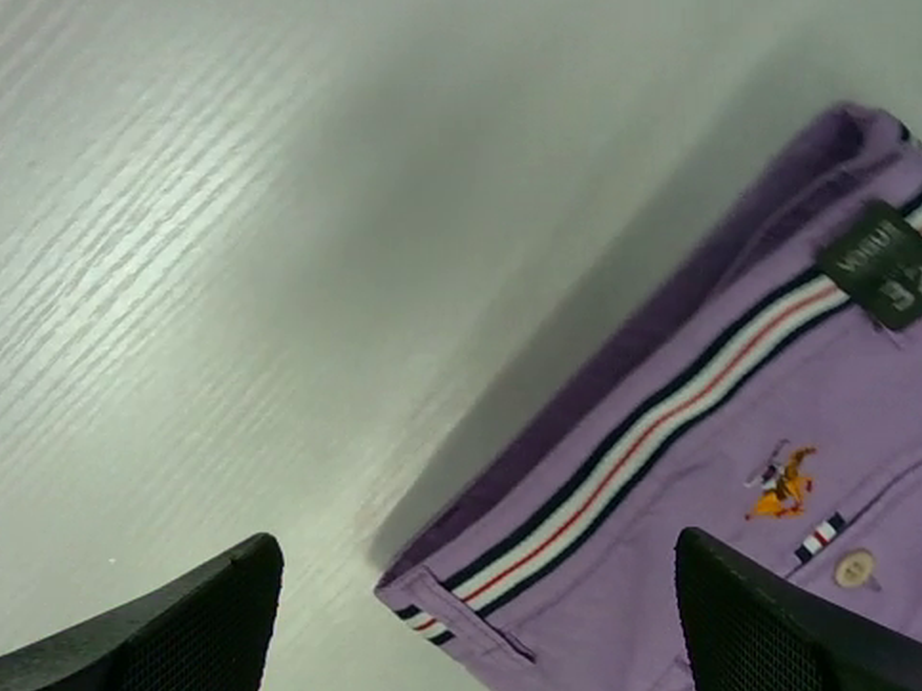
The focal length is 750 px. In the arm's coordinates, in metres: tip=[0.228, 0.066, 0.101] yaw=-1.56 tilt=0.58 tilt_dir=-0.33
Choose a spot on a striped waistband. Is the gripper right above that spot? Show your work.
Striped waistband: pixel (659, 441)
Where the gripper would land: (406, 415)
Offset right in the picture ≈ 0.070 m
Offset up in the picture ≈ -0.002 m
Picture right, in the arm's axes = (cos(yaw), sin(yaw)) = (cos(-1.56), sin(-1.56)) = (0.011, -1.000)
Picture up, in the arm's axes = (-sin(yaw), cos(yaw)) = (1.000, 0.011)
Move = offset right · picture right + offset up · picture up = 0.070 · (0.011, -1.000) + (-0.002) · (1.000, 0.011) = (-0.001, -0.070) m
Goal = tip + move = (0.228, 0.066) + (-0.001, -0.070) = (0.227, -0.004) m
Distance to move = √((-0.001)² + (-0.070)²) = 0.070 m
Lined up (within 0.02 m)? 0.070 ≥ 0.02, so no
